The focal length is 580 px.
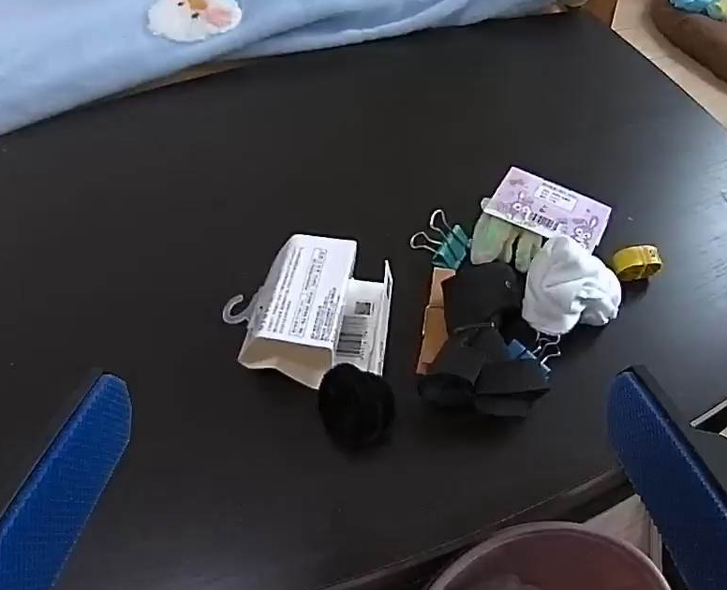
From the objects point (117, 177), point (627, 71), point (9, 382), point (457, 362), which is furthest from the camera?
point (627, 71)

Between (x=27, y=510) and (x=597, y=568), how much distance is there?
0.47 m

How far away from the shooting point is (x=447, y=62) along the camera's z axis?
44.5 cm

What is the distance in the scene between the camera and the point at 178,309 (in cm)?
30.9

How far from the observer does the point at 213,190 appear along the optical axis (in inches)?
14.31

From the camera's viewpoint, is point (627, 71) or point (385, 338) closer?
point (385, 338)

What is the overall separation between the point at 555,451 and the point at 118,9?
483 millimetres

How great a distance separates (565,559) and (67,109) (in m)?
0.57

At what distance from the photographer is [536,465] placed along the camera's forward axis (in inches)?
10.07

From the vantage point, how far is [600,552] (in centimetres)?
40.0

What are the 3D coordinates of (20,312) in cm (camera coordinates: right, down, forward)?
(-20.7, 1.7, 30.6)

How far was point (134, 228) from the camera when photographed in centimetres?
34.4

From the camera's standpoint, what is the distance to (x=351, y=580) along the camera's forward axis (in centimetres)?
23.0

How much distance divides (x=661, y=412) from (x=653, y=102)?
1.365 ft

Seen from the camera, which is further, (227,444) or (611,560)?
(611,560)

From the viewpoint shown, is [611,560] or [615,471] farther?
[611,560]

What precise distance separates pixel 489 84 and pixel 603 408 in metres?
0.28

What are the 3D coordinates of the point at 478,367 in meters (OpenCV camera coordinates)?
(0.050, 0.032, 0.249)

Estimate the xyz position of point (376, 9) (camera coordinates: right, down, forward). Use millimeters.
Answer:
(11, -244, 453)

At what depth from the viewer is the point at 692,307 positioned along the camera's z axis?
301mm

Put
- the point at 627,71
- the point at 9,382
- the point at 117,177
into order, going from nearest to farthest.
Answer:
the point at 9,382, the point at 117,177, the point at 627,71

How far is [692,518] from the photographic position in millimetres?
74

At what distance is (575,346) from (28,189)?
0.38 meters
